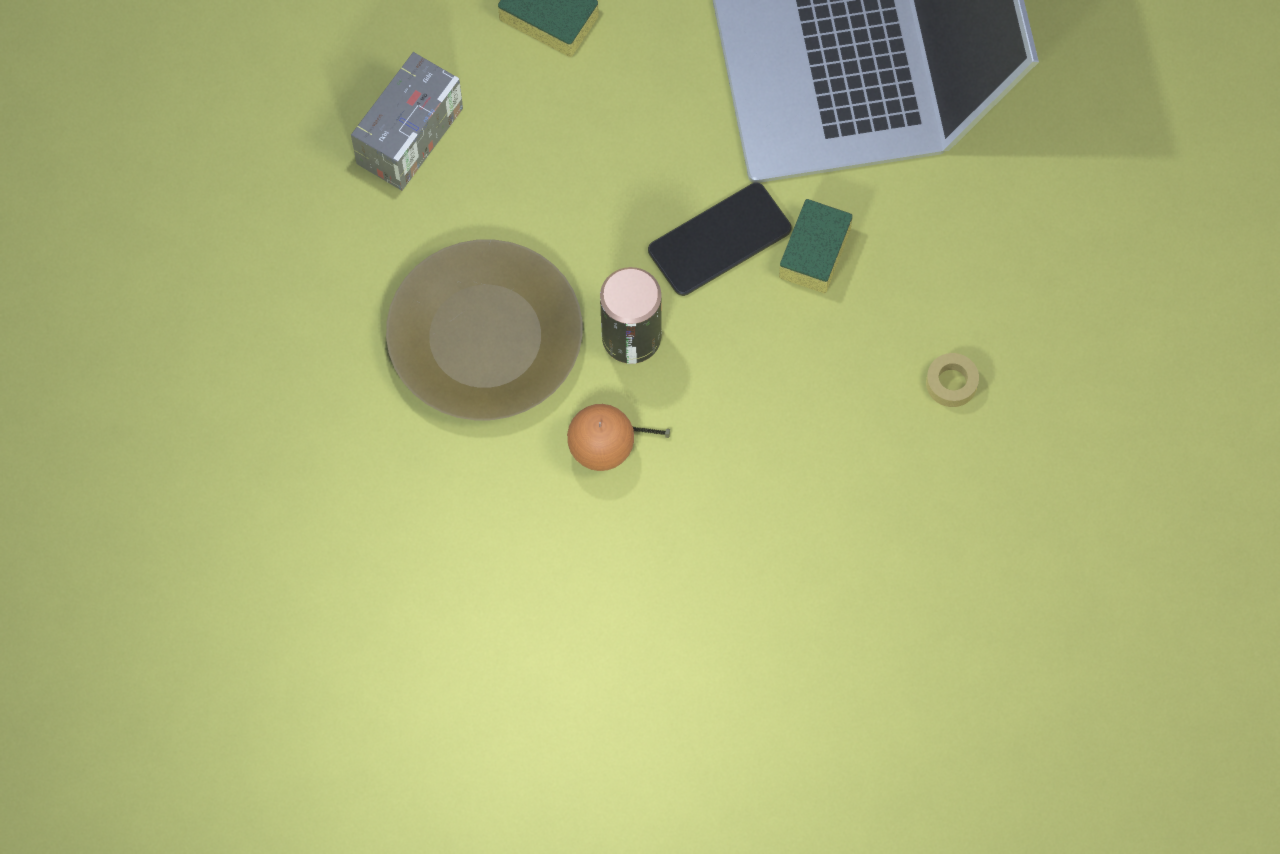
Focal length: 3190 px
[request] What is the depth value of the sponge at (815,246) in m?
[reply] 3.53 m.
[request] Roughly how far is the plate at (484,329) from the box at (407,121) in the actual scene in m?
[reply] 0.25 m.
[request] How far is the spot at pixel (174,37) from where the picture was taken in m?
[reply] 3.67 m.
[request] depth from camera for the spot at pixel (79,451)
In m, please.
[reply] 3.48 m.
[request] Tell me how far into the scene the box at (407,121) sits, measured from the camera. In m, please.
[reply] 3.54 m.
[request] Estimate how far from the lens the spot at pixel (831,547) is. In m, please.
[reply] 3.44 m.
